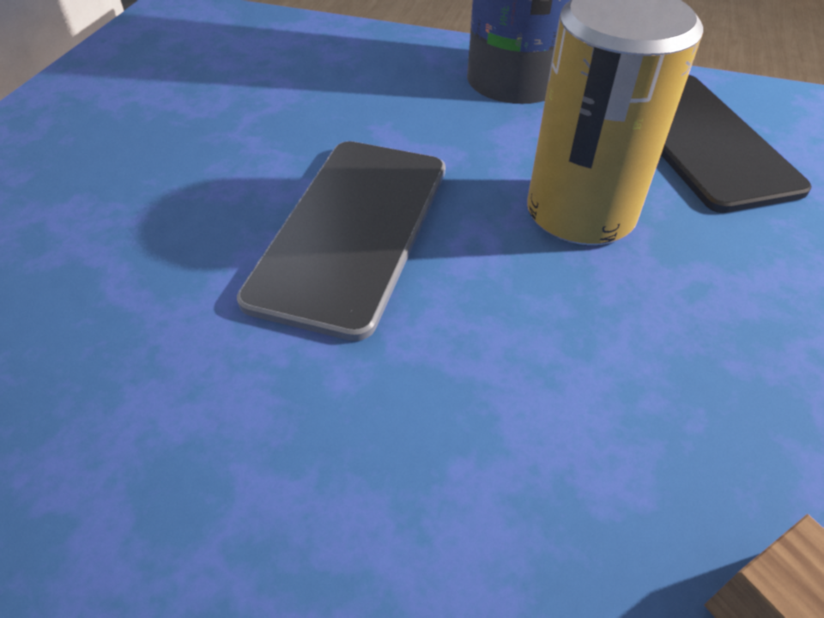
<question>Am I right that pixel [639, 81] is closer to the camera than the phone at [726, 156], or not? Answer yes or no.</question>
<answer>yes</answer>
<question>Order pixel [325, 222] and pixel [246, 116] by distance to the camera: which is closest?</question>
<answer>That would be pixel [325, 222].</answer>
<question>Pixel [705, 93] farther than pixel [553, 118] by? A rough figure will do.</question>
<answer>The gap is 0.14 m.</answer>
